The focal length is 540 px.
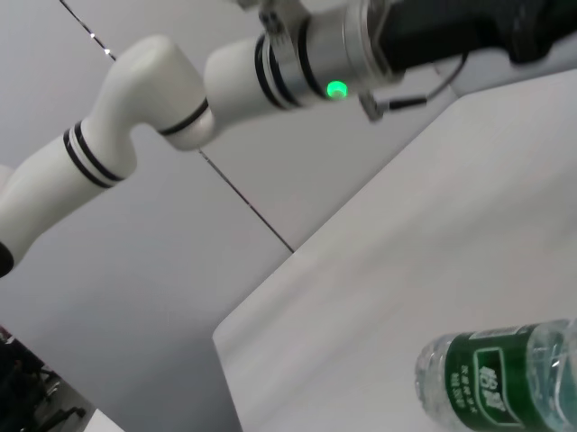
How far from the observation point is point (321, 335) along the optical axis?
0.615m

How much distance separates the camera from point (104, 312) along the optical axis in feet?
2.779

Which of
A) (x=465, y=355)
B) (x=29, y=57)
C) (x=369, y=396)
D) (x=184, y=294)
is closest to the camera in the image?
(x=465, y=355)

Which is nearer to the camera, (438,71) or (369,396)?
(369,396)

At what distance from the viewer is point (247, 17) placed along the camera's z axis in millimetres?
868

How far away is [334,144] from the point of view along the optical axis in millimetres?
933

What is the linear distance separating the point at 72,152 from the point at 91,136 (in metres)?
0.025

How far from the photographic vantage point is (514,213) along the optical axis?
0.534 meters

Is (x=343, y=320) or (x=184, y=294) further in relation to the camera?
(x=184, y=294)

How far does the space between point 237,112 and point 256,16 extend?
459 mm

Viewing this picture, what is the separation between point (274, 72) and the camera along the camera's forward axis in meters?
0.436

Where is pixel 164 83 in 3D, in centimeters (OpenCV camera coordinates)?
(-10.8, -11.2, 45.8)

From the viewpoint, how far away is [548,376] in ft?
0.918

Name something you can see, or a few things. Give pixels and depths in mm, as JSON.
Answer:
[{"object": "bottle", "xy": [500, 382], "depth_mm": 293}]

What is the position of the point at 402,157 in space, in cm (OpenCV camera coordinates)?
(18.2, -10.1, 92.3)

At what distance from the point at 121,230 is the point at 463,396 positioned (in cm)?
64.8

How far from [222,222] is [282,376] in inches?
13.77

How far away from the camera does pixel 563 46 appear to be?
2.354 ft
